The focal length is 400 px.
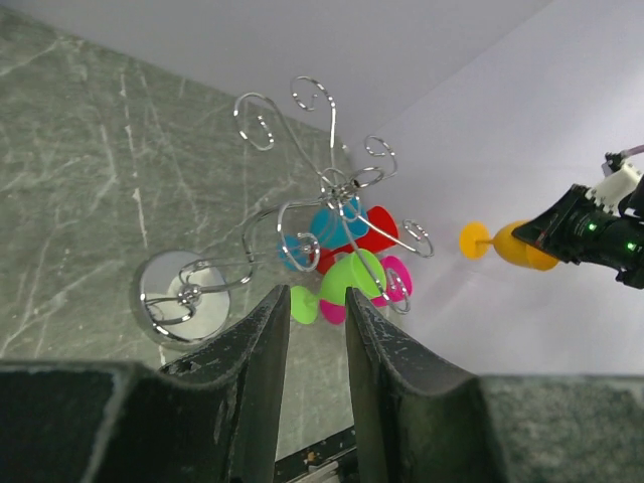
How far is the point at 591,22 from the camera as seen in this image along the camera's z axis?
0.756m

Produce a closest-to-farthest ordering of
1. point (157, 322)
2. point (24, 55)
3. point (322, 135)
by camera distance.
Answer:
point (157, 322)
point (24, 55)
point (322, 135)

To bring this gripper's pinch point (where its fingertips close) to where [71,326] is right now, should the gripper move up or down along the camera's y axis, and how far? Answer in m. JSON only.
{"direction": "down", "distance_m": 0.077}

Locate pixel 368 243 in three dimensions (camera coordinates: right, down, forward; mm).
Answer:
(89, -2, 740)

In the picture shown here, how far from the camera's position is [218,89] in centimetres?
82.1

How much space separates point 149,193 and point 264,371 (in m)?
0.586

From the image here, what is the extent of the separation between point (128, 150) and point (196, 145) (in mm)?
133

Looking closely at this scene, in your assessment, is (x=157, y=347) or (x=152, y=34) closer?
(x=157, y=347)

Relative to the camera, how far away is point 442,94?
0.957 metres

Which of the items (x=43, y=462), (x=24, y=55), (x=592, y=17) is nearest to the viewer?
(x=43, y=462)

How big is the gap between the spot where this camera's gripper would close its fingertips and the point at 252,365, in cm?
7.4

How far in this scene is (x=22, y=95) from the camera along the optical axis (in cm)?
52.5

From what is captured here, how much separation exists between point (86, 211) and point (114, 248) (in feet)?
0.197

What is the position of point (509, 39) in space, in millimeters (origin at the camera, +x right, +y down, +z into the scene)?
(415, -451, 857)

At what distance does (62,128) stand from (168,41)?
25.6cm

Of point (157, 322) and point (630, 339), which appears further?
point (630, 339)

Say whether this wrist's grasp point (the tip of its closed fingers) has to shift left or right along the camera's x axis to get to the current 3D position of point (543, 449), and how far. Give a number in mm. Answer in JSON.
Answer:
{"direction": "right", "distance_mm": 16}

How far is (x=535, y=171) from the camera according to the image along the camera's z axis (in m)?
0.809

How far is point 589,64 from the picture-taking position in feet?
2.479

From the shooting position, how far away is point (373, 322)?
106 mm

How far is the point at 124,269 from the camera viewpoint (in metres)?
0.525

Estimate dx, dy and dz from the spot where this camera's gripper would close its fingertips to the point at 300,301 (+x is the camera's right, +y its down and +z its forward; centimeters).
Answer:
(-4.0, 8.7, 58.0)

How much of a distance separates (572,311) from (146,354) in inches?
29.74

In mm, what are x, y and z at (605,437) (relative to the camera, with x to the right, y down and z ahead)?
(23, 15, 31)

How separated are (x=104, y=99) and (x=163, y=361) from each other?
1.370ft

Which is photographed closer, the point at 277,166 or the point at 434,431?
the point at 434,431

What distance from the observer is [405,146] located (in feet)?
3.336
